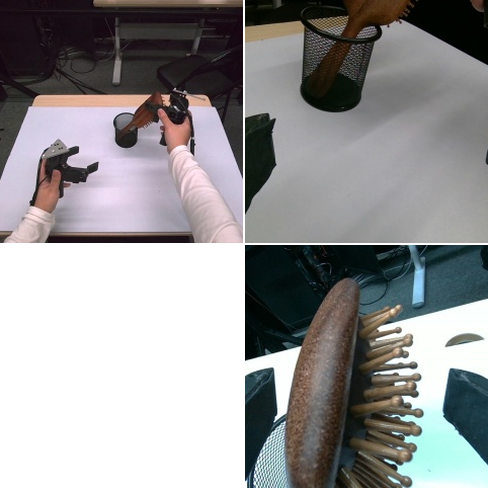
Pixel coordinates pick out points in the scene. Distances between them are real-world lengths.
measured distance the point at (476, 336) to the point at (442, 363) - 7.4 centimetres
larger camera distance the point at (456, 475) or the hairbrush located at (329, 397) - the point at (456, 475)
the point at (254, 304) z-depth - 136.2 centimetres
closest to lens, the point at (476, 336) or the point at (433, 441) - the point at (433, 441)
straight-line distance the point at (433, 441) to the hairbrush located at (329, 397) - 20.0 centimetres
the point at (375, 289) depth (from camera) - 169.0 centimetres
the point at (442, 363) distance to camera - 28.2 centimetres
